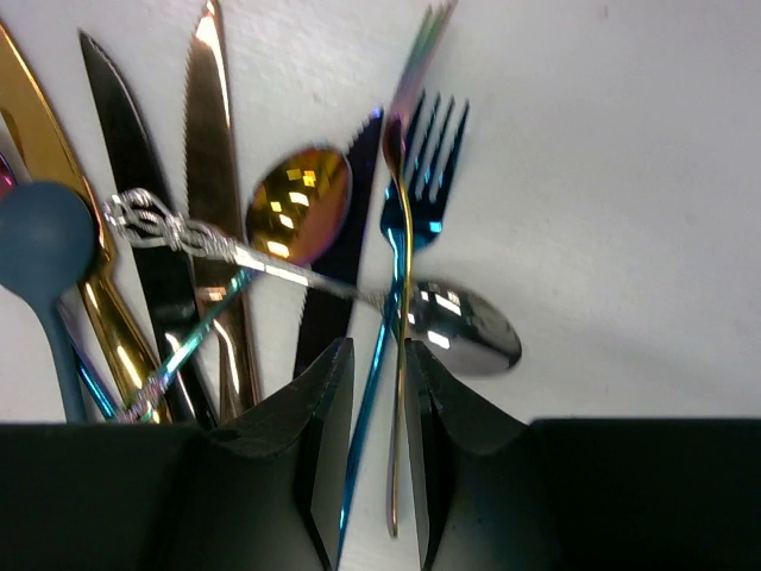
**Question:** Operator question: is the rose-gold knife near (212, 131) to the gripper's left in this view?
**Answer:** yep

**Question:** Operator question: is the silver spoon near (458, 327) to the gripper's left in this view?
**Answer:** nope

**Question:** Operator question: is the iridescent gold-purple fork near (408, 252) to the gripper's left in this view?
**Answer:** nope

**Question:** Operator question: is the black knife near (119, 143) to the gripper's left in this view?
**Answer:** yep

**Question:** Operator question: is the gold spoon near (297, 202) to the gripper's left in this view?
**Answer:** yep

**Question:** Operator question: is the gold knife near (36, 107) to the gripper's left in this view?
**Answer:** yep

